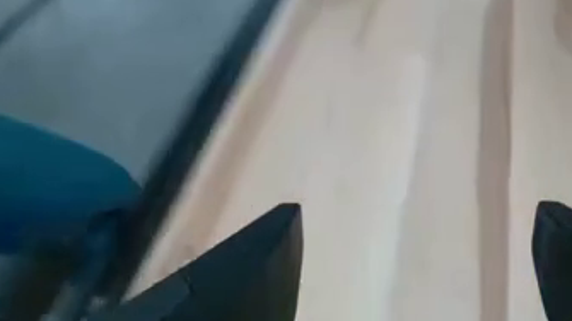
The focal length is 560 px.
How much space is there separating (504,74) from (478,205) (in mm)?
88

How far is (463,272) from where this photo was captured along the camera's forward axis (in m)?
0.196

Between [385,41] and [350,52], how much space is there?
21 millimetres

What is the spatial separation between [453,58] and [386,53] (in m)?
0.036

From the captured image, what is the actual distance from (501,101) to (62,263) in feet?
0.662

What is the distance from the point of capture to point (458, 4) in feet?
1.044

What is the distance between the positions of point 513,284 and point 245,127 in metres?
0.142

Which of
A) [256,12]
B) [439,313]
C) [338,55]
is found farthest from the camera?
[256,12]

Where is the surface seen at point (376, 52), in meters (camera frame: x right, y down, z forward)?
(0.050, -0.059, 0.296)

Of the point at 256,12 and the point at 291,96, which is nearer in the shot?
the point at 291,96

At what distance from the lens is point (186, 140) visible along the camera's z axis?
0.268 metres

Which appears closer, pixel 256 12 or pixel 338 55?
pixel 338 55

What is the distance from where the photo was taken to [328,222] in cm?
22.3

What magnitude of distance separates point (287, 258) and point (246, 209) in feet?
0.473

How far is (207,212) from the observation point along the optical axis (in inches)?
9.35

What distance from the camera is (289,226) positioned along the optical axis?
0.094m

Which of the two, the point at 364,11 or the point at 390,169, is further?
the point at 364,11

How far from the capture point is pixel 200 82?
0.299m

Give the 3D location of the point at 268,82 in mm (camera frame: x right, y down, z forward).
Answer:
(-8, -41, 292)

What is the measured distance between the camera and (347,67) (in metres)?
0.290

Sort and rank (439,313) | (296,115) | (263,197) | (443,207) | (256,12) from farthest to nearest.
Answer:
(256,12) > (296,115) > (263,197) > (443,207) > (439,313)

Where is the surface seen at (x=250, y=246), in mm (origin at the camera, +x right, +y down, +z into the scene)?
(-5, 13, 86)

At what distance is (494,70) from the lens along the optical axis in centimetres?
27.1
